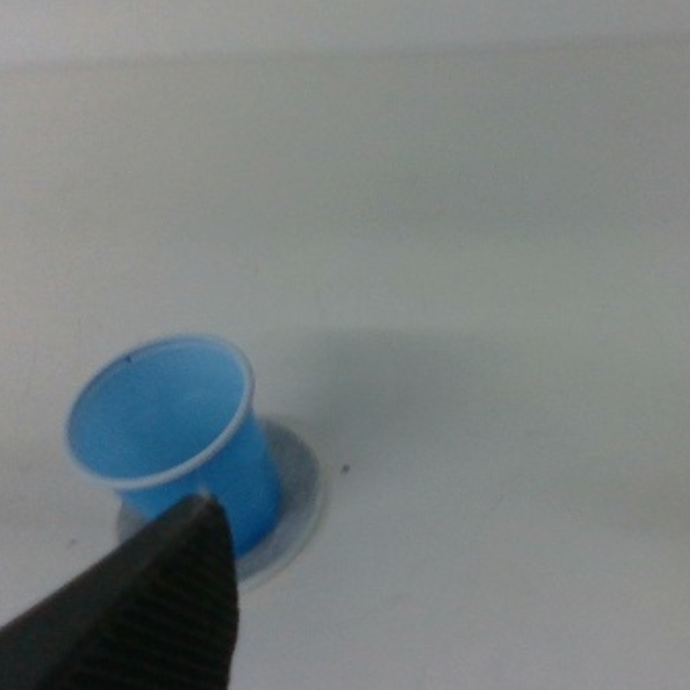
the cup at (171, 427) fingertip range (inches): 11
